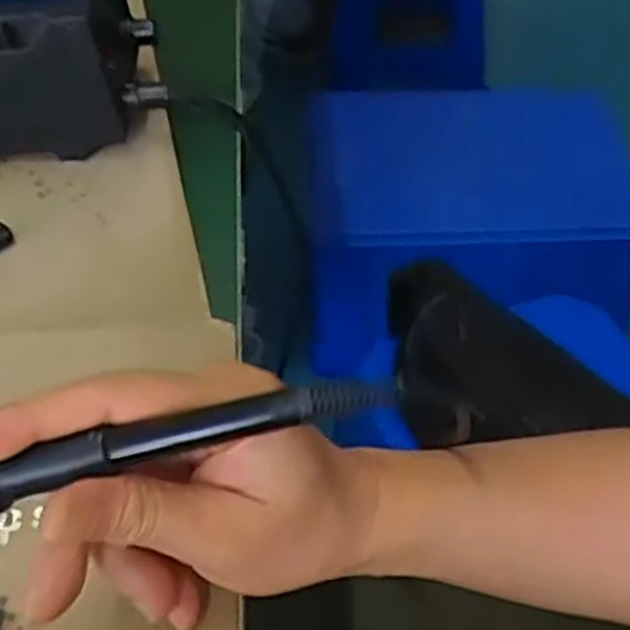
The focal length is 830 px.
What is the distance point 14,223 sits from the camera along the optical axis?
1.601 ft

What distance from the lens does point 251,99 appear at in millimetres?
1802

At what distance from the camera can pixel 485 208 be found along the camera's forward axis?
5.824ft

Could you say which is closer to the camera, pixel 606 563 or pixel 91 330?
pixel 606 563

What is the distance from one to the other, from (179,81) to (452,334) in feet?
1.486

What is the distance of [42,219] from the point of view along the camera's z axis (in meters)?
0.492

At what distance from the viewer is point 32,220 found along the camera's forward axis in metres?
0.490

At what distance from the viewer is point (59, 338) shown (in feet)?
1.391

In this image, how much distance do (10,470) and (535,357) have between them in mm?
522

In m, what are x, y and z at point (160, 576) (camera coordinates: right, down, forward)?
(-0.054, 0.094, 0.296)

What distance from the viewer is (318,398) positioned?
0.257 meters

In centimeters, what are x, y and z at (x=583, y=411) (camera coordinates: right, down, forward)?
(22.6, 8.1, 66.8)

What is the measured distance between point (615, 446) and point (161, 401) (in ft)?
0.708

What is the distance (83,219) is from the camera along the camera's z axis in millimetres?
489

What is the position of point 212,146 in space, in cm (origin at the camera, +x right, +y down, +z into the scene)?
(-6.5, -10.9, 56.0)

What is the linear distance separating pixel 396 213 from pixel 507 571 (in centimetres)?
149.2

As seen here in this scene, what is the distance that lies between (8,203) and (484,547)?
0.337 metres

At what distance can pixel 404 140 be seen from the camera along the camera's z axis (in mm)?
1662

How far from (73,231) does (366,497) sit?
0.851 ft
